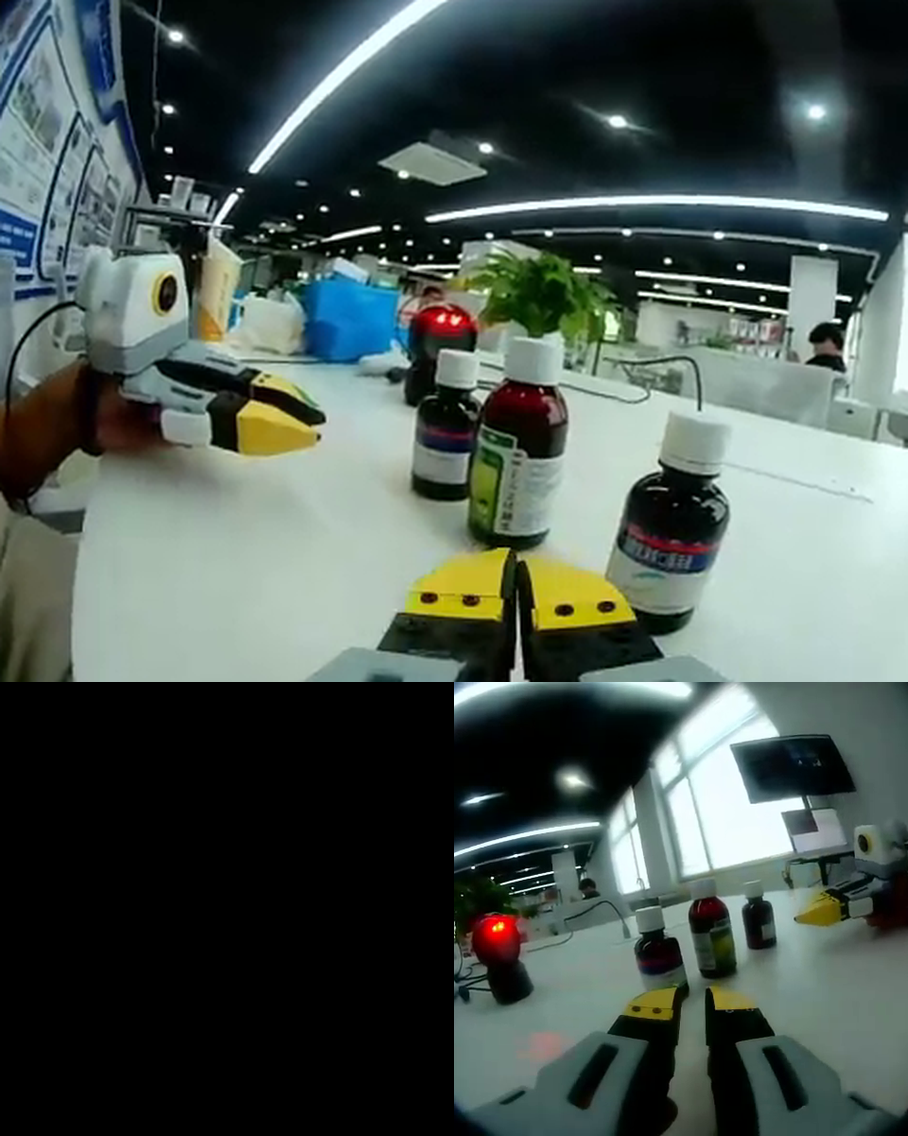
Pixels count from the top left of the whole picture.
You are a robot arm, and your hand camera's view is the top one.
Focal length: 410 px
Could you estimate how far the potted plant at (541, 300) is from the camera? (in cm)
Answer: The picture puts the potted plant at (541, 300) at a depth of 91 centimeters.
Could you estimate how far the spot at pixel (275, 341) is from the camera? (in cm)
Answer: The picture puts the spot at pixel (275, 341) at a depth of 75 centimeters.
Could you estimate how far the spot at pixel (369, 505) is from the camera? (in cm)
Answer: The picture puts the spot at pixel (369, 505) at a depth of 24 centimeters.
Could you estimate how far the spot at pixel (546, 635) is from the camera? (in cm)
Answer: The picture puts the spot at pixel (546, 635) at a depth of 6 centimeters.
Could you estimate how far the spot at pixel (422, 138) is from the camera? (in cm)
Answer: The picture puts the spot at pixel (422, 138) at a depth of 376 centimeters.
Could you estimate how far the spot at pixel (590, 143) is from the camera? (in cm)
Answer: The picture puts the spot at pixel (590, 143) at a depth of 327 centimeters.
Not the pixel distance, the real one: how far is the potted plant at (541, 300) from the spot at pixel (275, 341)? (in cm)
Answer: Measured in 3D, the distance from the potted plant at (541, 300) to the spot at pixel (275, 341) is 59 centimeters.
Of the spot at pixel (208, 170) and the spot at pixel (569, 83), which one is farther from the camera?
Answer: Of the spot at pixel (569, 83) and the spot at pixel (208, 170), the more remote from the camera is the spot at pixel (208, 170).
